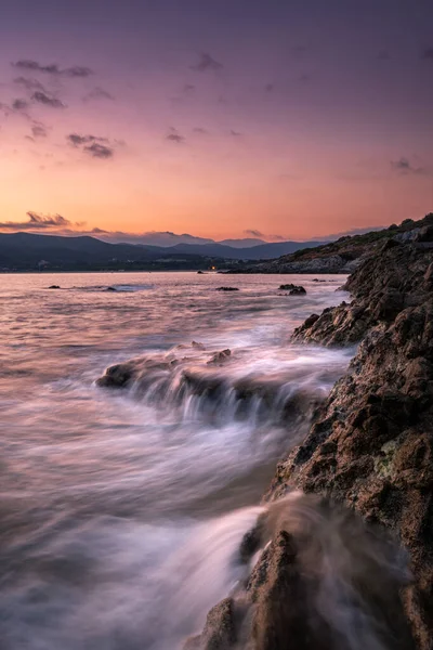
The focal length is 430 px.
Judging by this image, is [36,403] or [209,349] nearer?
[36,403]

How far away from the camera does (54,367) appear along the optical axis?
13.2 metres

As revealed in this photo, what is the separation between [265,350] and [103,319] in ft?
56.0

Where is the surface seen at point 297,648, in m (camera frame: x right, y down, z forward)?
(0.48, 1.91, 2.53)

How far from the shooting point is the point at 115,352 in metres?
15.5

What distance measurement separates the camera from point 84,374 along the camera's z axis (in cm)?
1198

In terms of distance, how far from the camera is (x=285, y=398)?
740 cm

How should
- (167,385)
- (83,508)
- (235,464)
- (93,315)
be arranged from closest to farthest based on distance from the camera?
(83,508), (235,464), (167,385), (93,315)

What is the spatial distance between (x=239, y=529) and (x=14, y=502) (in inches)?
122

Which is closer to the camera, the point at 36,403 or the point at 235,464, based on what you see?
the point at 235,464

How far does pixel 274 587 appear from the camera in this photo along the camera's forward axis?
284 cm

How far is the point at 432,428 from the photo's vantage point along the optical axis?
3.70 meters

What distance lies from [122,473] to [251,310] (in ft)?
72.8

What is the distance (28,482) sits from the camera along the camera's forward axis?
238 inches

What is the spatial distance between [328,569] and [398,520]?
639 millimetres

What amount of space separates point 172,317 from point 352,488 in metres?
22.8

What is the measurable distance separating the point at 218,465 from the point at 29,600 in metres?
3.13

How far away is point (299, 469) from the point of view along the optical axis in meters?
4.37

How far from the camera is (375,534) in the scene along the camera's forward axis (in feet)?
10.8

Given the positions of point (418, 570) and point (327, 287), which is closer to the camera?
point (418, 570)

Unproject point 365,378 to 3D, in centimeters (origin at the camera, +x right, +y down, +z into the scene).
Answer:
(193, 70, 557)

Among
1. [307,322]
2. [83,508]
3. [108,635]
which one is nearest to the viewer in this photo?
[108,635]

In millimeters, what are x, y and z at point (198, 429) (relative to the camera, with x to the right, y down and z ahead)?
(-317, 1853, 7609)
